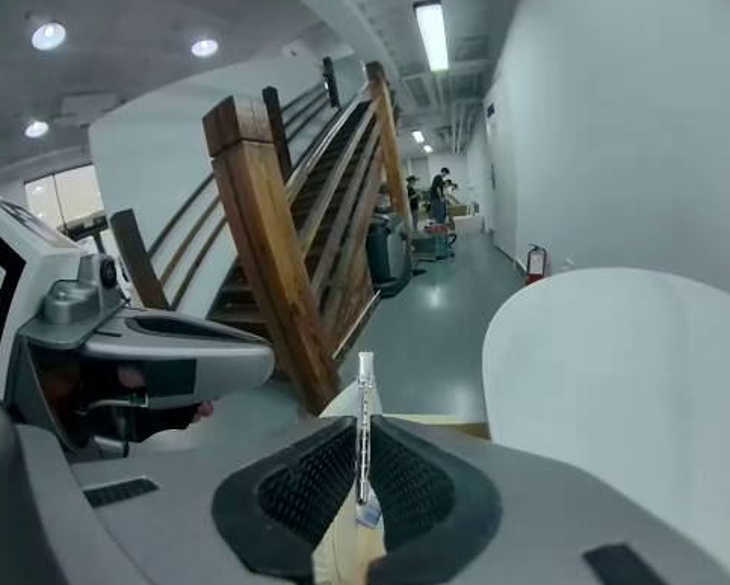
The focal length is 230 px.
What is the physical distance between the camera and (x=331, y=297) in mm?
1415

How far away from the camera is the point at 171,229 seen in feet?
5.312

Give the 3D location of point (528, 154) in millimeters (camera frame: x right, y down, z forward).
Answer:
(1400, -1217, 1597)

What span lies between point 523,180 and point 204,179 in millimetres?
3056

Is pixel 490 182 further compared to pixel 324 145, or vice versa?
pixel 490 182

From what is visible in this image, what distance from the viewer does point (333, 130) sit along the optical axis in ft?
3.923

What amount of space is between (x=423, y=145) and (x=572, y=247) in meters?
4.171

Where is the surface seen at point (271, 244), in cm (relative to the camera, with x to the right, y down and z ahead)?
(-29.7, -15.6, 69.9)

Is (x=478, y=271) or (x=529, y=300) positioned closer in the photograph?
(x=529, y=300)

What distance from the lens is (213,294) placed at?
1970 mm

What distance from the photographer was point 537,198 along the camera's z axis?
1.565 meters

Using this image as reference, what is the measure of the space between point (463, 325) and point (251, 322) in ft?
5.115

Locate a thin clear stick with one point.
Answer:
(363, 422)

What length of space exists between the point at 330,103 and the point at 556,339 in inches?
226.26

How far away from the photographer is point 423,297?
7.028ft

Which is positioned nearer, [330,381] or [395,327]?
[330,381]

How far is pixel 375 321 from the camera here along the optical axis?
6.176ft

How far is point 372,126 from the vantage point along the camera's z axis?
202.8 cm
